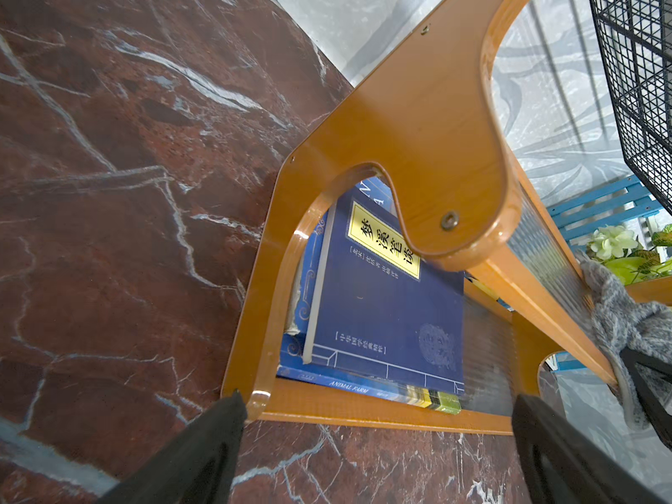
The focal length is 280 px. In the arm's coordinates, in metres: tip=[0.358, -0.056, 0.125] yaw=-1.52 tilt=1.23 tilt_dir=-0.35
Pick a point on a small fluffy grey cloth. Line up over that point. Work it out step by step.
Small fluffy grey cloth: at (641, 326)
Where the gripper would land: (228, 426)
Gap right in the picture ~ 0.350 m
Gap up in the picture ~ 0.096 m
Picture right, in the arm's axes = (cos(yaw), sin(yaw)) = (cos(-1.52), sin(-1.52)) = (0.051, -0.999)
Picture up, in the arm's axes = (-sin(yaw), cos(yaw)) = (0.999, 0.051)
Move = gap right * picture right + gap up * picture up = 0.350 * (0.051, -0.999) + 0.096 * (0.999, 0.051) = (0.114, -0.345) m
Target = tip + move = (0.358, -0.056) + (0.114, -0.345) = (0.472, -0.401) m
Distance to move = sqrt(0.114**2 + (-0.345)**2) = 0.363 m
Lined up before the move (within 0.02 m)? 0.363 >= 0.02, so no
